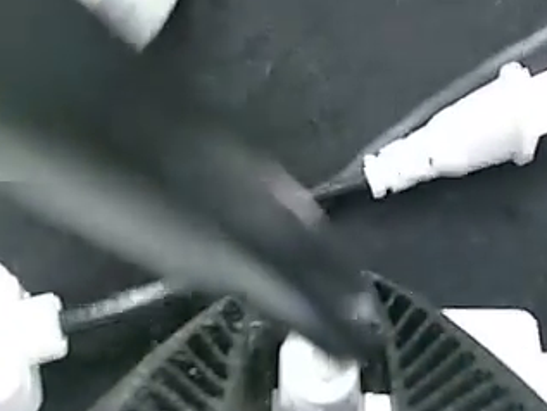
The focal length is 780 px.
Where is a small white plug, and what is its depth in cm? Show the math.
Location: (494, 126)
Endpoints: (462, 98), (504, 161)
Apparent size = √((504 - 462)² + (161 - 98)²) = 76 px
Actual size ≈ 1.7 cm
Distance from the camera = focal length × actual size / apparent size = 780 × 1.7 / 76 = 17.4 cm
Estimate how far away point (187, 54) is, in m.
0.183
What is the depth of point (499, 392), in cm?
9.9
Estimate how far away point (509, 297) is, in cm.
17.2
